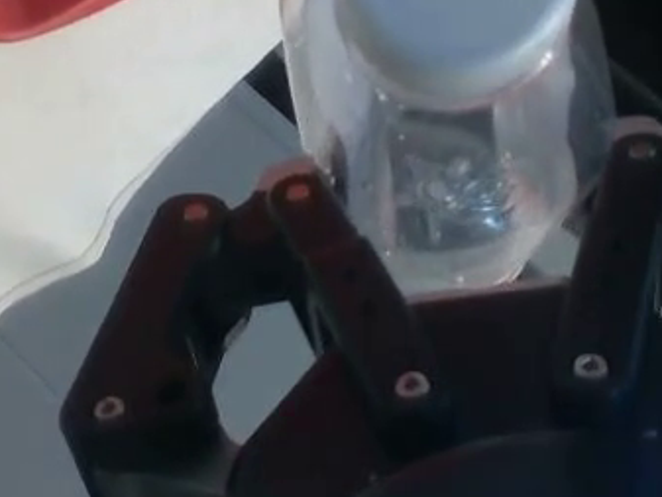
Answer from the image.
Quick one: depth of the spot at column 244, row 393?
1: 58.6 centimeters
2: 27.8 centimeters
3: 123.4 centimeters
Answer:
3: 123.4 centimeters
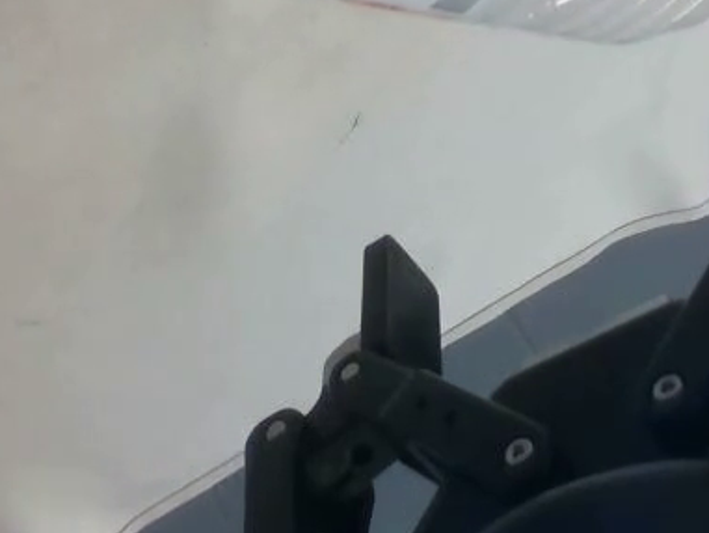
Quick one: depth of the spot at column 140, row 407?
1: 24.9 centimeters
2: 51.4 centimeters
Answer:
2: 51.4 centimeters
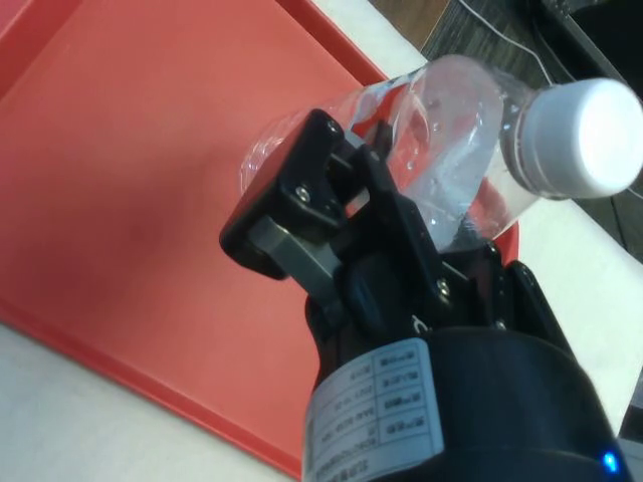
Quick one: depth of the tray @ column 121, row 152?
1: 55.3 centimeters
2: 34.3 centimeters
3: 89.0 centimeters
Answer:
2: 34.3 centimeters
